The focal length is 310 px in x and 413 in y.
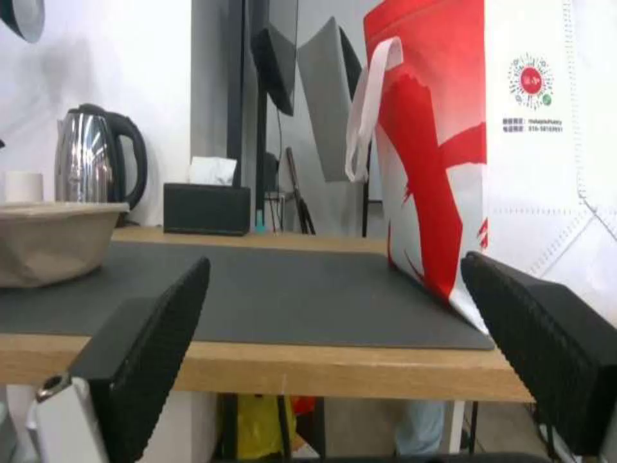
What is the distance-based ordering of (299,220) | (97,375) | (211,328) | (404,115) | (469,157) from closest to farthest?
(97,375) → (211,328) → (469,157) → (404,115) → (299,220)

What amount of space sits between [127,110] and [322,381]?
3.024ft

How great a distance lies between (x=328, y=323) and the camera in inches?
12.44

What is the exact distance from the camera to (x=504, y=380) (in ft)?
0.827

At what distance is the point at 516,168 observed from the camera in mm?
306

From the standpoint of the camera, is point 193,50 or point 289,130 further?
point 289,130

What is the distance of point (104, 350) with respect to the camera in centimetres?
7.6

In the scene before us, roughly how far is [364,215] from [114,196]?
1.850 m

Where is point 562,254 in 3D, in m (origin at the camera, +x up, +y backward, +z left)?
(-0.011, -0.303, -0.247)

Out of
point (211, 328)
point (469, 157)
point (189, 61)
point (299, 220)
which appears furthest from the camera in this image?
point (299, 220)

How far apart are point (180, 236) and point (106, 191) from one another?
232 millimetres

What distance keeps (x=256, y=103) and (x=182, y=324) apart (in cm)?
145.0

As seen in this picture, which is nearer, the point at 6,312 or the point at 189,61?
the point at 6,312

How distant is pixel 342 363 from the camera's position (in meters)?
0.249

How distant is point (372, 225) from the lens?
3260 mm

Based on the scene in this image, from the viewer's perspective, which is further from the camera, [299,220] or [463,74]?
[299,220]

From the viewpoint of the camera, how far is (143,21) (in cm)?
86.7

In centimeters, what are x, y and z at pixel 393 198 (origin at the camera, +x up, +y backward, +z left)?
(4.1, -41.9, -11.1)

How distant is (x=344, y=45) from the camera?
1.827 metres

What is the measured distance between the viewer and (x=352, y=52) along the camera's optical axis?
6.347ft

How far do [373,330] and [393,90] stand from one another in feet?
0.718

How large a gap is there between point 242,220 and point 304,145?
2541mm

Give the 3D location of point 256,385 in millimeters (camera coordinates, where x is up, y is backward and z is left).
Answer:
(-88, -249, 43)
